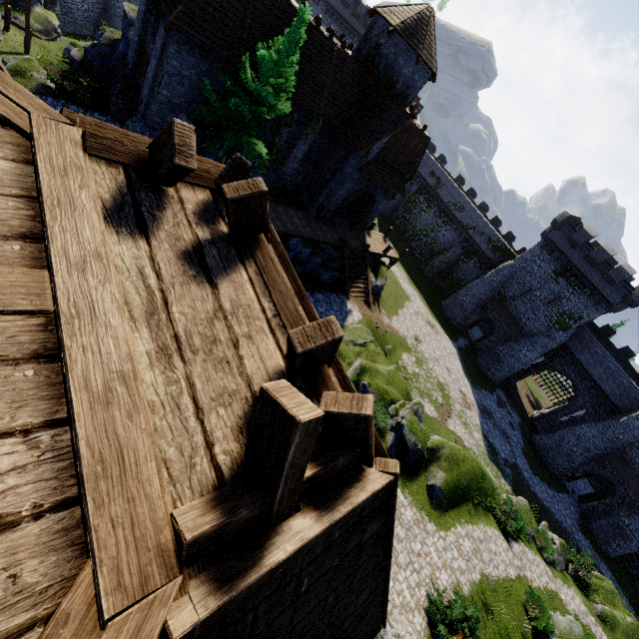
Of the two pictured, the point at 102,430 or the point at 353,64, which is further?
the point at 353,64

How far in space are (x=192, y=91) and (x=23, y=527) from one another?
21.3 m

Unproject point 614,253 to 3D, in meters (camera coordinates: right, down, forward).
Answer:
(29.58, -6.66, 32.03)

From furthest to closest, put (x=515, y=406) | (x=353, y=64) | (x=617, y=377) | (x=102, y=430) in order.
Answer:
(x=515, y=406)
(x=617, y=377)
(x=353, y=64)
(x=102, y=430)

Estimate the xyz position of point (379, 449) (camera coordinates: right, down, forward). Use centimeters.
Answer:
(41, 87, 214)

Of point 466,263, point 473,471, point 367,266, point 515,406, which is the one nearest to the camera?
point 473,471

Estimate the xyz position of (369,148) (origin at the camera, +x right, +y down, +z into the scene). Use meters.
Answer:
(3.42, -11.60, 21.64)

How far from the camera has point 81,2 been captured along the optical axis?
30.7 metres

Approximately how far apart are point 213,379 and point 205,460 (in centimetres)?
42

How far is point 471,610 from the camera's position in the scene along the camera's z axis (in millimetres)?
13055

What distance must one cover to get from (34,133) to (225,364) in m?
1.80

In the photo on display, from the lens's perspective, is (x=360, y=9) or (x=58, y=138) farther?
(x=360, y=9)

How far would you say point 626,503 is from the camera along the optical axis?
32.2 meters

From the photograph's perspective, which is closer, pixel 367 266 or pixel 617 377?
pixel 367 266

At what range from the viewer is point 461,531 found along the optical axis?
16.8 meters

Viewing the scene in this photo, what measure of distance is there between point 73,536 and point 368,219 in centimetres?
2965

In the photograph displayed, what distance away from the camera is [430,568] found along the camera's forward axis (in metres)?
14.4

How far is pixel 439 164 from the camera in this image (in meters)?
50.8

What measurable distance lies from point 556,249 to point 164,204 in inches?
1701

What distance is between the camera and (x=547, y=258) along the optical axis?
36.1m

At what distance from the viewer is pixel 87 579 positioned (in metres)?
1.04

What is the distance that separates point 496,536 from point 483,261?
34552 millimetres

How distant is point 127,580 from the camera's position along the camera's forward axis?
3.52 ft
